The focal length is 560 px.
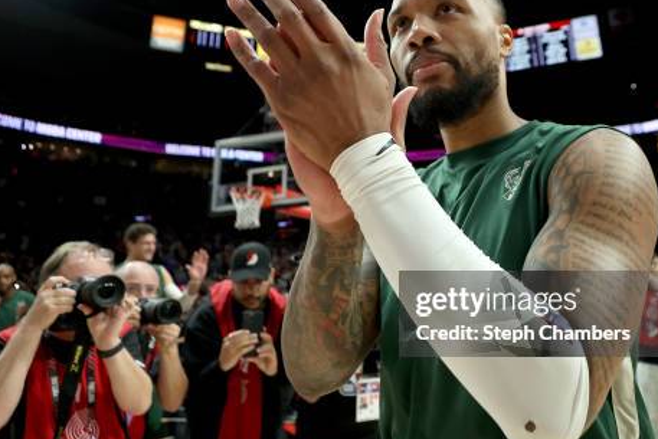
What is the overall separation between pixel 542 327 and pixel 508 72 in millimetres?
18073

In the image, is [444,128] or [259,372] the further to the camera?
[259,372]

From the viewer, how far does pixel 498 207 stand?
1.16m

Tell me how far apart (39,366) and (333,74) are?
2.07 metres

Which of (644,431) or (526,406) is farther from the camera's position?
(644,431)

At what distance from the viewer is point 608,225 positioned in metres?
0.91

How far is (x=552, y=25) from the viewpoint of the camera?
1409 centimetres

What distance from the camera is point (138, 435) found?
262 centimetres

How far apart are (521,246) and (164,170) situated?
77.5 feet

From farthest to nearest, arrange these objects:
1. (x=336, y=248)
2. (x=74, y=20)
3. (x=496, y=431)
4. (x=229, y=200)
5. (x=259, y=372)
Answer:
(x=74, y=20), (x=229, y=200), (x=259, y=372), (x=336, y=248), (x=496, y=431)

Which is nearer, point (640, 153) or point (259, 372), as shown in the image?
point (640, 153)

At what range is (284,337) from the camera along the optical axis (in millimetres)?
1350

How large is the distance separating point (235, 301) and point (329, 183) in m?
2.73

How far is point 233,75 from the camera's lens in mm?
19649

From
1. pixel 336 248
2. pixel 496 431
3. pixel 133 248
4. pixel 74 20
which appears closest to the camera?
pixel 496 431

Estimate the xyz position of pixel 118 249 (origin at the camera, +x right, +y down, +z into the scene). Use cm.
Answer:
(-709, 102, 1886)

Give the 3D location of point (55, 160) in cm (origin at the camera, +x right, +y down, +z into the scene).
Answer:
(-1003, -217, 2045)

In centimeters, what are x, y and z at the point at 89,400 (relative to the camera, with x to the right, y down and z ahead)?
(-101, 76, 236)

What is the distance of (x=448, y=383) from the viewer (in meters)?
1.07

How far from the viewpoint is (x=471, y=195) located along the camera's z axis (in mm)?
1293

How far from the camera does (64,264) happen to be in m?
2.61

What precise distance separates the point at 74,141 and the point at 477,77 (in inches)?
792

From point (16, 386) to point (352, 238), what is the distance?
1.63 metres
